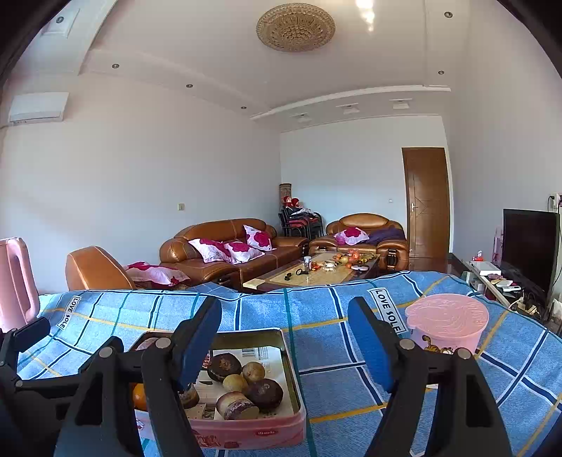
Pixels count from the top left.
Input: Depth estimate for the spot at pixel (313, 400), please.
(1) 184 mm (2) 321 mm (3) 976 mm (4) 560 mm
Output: 1
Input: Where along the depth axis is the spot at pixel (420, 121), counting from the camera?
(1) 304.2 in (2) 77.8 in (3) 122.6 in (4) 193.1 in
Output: 3
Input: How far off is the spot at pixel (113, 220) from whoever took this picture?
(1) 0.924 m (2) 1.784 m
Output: 2
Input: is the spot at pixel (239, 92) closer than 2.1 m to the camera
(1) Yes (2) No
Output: 2
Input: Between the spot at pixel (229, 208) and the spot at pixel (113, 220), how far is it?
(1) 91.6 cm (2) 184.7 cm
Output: 2
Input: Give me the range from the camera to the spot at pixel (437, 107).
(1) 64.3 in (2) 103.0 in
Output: 2
